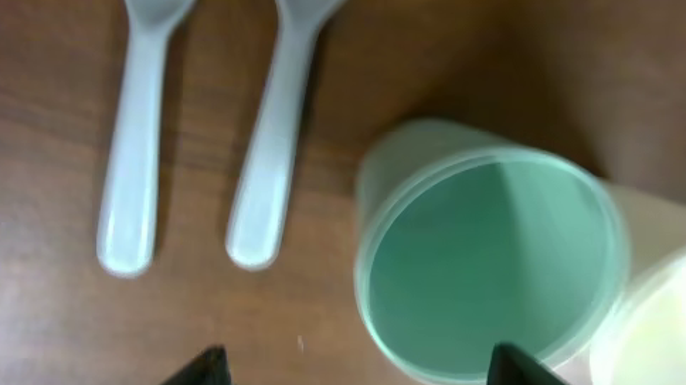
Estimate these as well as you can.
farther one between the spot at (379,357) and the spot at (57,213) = spot at (379,357)
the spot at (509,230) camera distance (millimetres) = 180
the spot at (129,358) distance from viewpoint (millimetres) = 227
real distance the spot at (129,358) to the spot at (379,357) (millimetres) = 124
